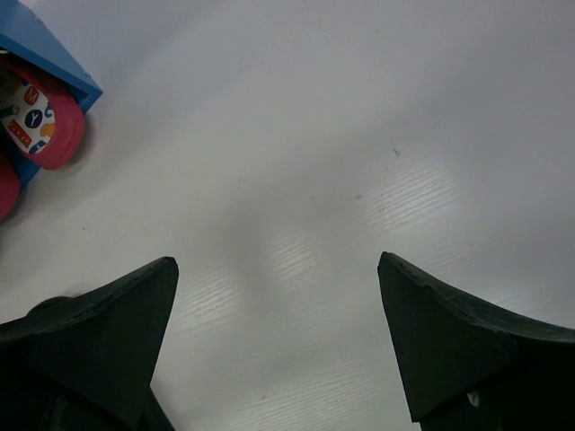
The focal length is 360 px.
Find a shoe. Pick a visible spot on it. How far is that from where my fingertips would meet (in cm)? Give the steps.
Where the fingertips would meet: pixel (276, 264), depth: about 14.9 cm
Shoe: pixel (40, 114), depth: about 40.2 cm
Ahead = object depth - fingertip depth = 40.2 - 14.9 = 25.3 cm
Right of the fingertips: about -28.0 cm
Down from the fingertips: about -13.8 cm
Distance = sqrt(ahead^2 + right^2 + down^2) = sqrt(25.3^2 + (-28.0)^2 + (-13.8)^2) = 40.2 cm
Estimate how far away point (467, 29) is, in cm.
33.1
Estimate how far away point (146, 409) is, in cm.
35.5
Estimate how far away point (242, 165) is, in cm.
38.0
